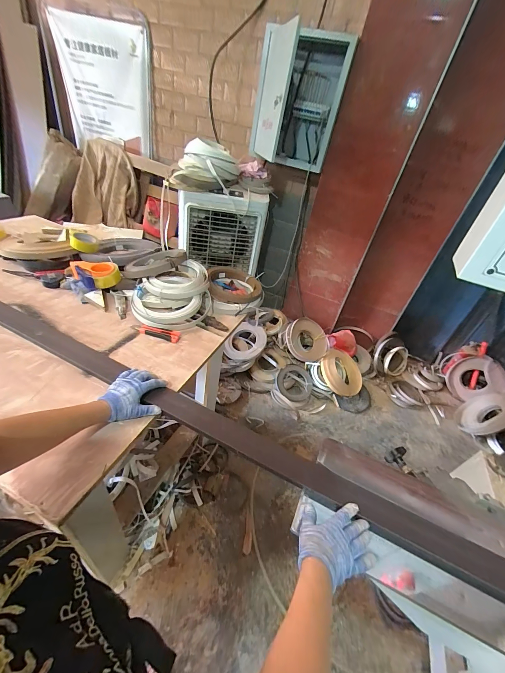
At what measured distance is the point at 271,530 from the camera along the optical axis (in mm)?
1152

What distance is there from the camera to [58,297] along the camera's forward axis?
88.4 cm

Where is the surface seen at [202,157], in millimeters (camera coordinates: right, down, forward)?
(-286, -1029, 1549)

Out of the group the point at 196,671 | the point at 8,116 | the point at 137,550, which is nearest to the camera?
the point at 196,671

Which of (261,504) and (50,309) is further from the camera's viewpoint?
(261,504)

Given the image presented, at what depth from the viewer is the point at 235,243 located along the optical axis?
1.75 meters

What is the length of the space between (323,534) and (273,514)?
0.89m

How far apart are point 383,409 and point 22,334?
176.8cm

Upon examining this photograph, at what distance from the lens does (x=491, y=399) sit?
164.7 centimetres

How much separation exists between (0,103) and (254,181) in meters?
1.44

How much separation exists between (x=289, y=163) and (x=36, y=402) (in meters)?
1.76

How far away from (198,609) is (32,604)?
103.2 centimetres

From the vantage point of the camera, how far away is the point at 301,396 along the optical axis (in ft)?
5.38

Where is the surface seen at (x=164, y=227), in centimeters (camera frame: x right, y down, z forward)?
(-74.0, -92.3, 227.9)

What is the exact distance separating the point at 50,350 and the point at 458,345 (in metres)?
2.28

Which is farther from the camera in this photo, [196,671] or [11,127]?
[11,127]

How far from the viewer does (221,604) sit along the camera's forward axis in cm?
95.0

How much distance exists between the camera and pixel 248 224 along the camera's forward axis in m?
1.65

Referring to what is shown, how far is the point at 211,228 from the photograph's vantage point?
1690 millimetres

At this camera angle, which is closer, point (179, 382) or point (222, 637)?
point (179, 382)

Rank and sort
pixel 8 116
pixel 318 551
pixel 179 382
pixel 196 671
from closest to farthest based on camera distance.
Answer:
pixel 318 551 < pixel 179 382 < pixel 196 671 < pixel 8 116

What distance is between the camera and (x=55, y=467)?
498 mm

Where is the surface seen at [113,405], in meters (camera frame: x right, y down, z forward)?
(-0.291, 0.144, 0.566)
